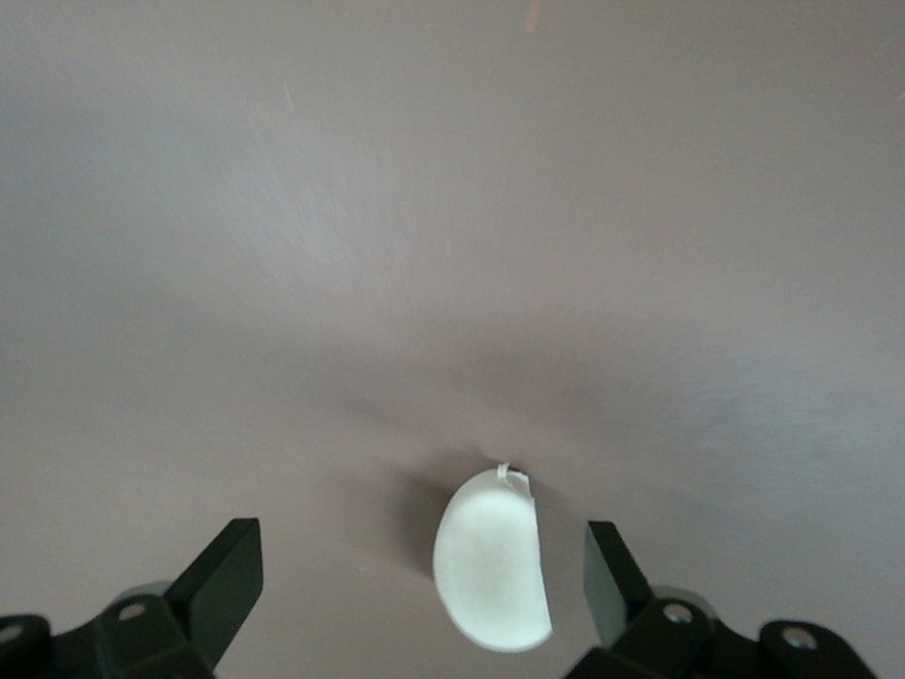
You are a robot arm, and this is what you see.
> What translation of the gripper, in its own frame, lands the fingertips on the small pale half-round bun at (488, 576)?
right by 0.9 in, down by 1.2 in, forward by 1.6 in
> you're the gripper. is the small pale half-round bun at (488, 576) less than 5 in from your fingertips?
yes
